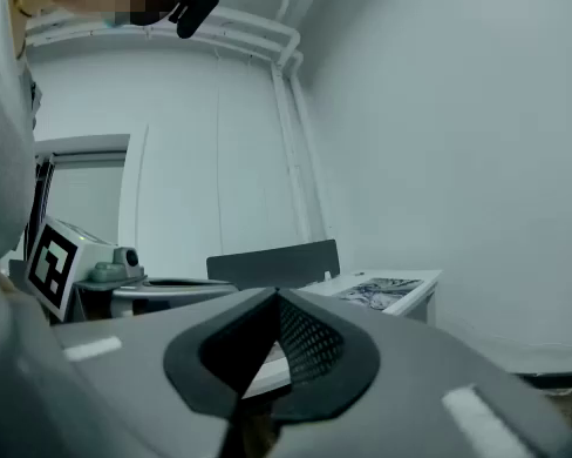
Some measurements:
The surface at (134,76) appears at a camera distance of 0.793 metres.
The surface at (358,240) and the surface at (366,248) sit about 0.092 metres from each other.
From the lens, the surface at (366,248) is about 1.240 metres away.
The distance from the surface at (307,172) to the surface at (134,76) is 1.604 metres.
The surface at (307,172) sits 1.309 metres from the camera.
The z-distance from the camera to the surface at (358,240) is 1.302 metres.
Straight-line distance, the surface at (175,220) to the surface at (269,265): 0.583 metres.
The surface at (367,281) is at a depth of 0.917 metres.
